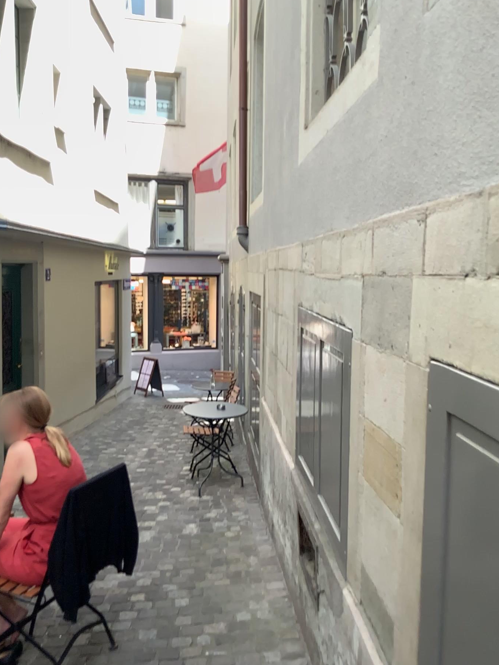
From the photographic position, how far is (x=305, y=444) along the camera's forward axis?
280cm

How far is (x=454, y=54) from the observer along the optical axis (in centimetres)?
116

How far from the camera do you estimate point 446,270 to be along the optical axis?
3.88ft

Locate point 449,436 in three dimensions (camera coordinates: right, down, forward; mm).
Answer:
(400, 208, 1174)

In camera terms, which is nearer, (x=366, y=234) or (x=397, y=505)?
(x=397, y=505)

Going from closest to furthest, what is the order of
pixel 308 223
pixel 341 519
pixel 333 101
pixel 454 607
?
pixel 454 607 → pixel 341 519 → pixel 333 101 → pixel 308 223

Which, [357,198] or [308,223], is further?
[308,223]

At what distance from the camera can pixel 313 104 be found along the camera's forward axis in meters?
2.83

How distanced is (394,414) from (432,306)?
37cm

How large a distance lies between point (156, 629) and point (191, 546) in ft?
3.50

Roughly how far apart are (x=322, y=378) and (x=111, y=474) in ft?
3.37

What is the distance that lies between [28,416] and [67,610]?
81 centimetres

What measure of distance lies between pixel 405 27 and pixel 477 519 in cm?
116

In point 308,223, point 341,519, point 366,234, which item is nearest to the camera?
point 366,234

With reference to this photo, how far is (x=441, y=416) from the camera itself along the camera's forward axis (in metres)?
1.20

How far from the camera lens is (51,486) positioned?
249 cm

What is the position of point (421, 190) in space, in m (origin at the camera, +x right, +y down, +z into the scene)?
(0.39, -0.33, 1.34)

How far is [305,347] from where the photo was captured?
2848 mm

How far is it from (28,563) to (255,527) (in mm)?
2031

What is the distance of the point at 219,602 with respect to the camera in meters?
3.13

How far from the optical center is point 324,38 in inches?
110

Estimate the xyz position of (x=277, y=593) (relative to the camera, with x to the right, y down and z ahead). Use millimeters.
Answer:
(154, 1415, 3186)
